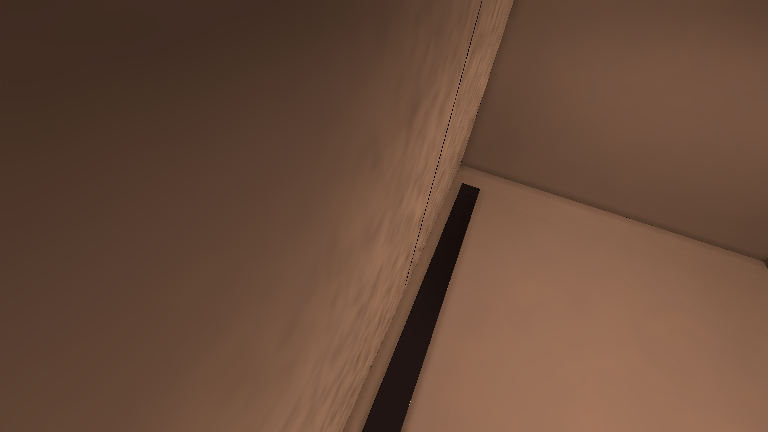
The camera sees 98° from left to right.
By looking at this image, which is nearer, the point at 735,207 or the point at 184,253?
the point at 184,253

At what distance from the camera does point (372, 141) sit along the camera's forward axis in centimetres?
24.4

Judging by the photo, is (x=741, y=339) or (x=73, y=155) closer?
(x=73, y=155)

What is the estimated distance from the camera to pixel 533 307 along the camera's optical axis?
1053 millimetres

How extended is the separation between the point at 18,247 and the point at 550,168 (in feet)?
5.202

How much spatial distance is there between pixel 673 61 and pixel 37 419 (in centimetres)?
150.2

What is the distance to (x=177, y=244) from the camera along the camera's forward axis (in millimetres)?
103

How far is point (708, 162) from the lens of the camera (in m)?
1.198

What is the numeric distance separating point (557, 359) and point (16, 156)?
43.80 inches

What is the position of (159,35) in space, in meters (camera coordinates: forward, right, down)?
(0.076, -0.051, -0.041)

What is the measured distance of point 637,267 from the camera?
4.034 feet

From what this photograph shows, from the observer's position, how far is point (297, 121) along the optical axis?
14.2 cm

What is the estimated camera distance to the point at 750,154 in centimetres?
113.8

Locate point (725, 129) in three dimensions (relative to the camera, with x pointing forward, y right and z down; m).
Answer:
(1.122, 1.136, -0.288)

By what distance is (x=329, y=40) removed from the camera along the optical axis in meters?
0.143

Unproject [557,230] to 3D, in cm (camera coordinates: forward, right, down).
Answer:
(132.6, 68.2, 5.7)

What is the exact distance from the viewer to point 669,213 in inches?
53.44

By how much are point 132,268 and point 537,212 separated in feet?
4.854

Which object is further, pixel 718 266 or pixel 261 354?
pixel 718 266

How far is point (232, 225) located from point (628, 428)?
3.587ft

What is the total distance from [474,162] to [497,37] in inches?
24.24

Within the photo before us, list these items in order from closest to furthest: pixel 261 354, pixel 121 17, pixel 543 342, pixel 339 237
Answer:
pixel 121 17 → pixel 261 354 → pixel 339 237 → pixel 543 342

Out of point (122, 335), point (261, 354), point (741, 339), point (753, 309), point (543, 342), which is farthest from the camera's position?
point (753, 309)
